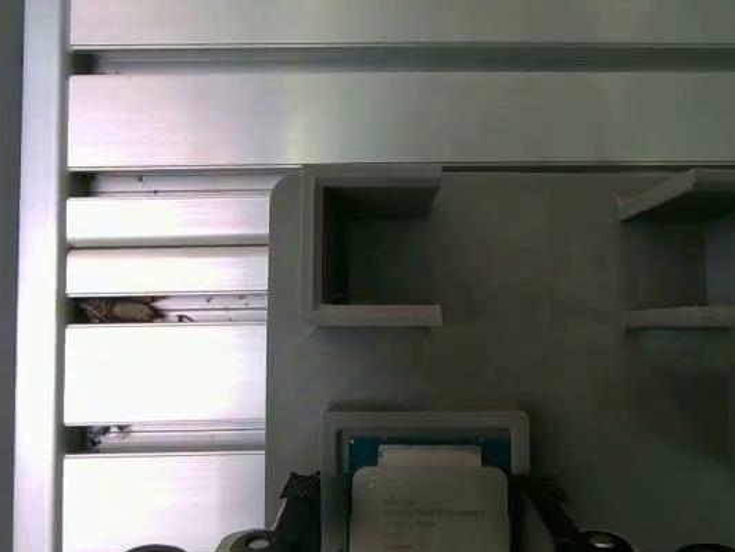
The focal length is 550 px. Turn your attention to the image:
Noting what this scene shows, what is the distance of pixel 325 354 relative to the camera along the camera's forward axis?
0.540ft

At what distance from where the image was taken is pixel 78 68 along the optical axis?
0.592ft

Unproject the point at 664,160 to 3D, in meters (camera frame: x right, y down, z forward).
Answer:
(0.097, -0.038, 0.175)

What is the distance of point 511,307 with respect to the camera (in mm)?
165

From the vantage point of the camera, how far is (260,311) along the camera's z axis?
0.173 metres

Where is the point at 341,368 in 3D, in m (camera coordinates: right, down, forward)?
(-0.008, 0.028, 0.164)

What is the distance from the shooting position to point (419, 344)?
164 millimetres

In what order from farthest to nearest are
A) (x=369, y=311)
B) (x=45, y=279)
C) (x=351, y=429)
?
(x=45, y=279), (x=351, y=429), (x=369, y=311)

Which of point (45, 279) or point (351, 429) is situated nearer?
point (351, 429)

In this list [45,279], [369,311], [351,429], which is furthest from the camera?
[45,279]

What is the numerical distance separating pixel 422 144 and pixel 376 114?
0.018m

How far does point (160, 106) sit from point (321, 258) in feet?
0.289

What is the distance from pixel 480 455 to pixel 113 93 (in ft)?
0.518

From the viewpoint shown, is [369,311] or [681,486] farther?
[681,486]

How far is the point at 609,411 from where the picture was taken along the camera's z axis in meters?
0.162

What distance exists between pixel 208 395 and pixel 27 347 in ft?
0.192

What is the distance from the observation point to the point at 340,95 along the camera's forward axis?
0.176m

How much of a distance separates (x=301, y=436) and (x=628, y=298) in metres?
0.107

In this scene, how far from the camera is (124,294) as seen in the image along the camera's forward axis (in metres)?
0.174

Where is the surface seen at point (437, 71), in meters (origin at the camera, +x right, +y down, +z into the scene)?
(0.023, -0.067, 0.179)

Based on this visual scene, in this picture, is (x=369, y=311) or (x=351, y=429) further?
(x=351, y=429)

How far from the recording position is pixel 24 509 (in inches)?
6.62

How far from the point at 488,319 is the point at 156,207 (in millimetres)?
109
